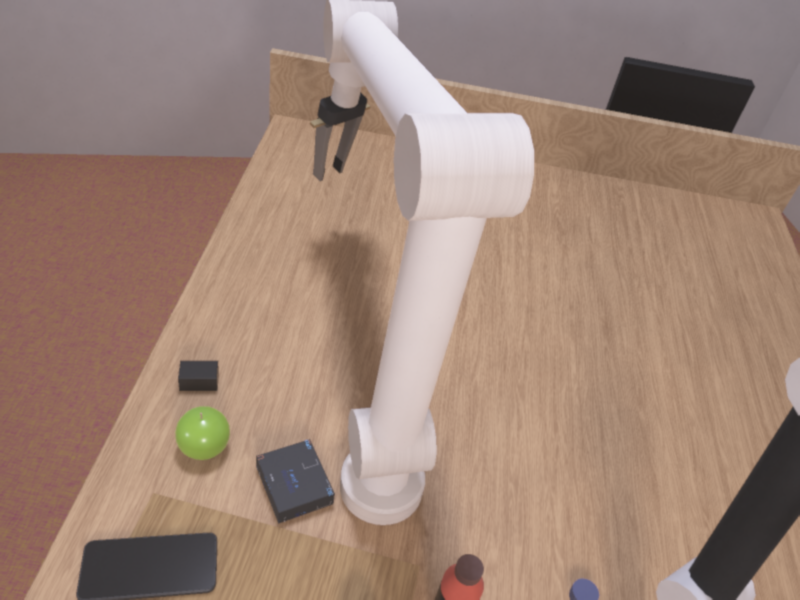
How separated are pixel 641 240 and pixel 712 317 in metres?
0.22

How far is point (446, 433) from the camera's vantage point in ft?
3.48

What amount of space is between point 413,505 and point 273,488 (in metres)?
0.18

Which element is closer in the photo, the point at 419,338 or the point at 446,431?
the point at 419,338

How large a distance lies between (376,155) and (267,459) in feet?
2.62

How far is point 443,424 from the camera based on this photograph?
1.07 metres

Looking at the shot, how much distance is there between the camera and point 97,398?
2126 millimetres

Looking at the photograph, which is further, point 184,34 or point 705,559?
point 184,34

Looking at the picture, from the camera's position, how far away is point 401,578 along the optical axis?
0.90m

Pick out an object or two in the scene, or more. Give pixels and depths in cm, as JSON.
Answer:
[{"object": "phone", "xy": [148, 567], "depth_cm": 85.6}, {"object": "bottle", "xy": [462, 580], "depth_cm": 77.9}]

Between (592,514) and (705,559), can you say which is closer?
(705,559)

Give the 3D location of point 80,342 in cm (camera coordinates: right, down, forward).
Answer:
(-98.6, 13.1, 226.5)

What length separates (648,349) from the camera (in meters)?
1.24

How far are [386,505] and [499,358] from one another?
0.35 m

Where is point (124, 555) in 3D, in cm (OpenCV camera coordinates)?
(-32.4, 30.0, 86.2)

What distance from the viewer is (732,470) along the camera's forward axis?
1.08 meters

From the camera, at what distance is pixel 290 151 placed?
5.001 feet

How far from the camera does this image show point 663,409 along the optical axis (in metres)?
1.15
